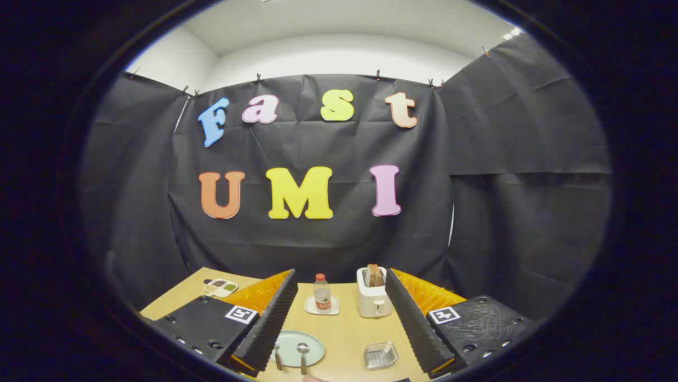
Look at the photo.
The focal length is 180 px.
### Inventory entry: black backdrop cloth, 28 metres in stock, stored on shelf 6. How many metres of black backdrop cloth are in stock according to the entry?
There are 28 metres of black backdrop cloth in stock.

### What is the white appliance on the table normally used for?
Toasting bread

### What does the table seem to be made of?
The table seems to be made of light-coloured wood.

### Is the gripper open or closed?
The gripper is open.

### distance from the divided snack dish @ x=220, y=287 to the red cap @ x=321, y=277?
About 0.562 m apart.

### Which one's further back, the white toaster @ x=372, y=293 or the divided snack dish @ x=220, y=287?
It's the divided snack dish.

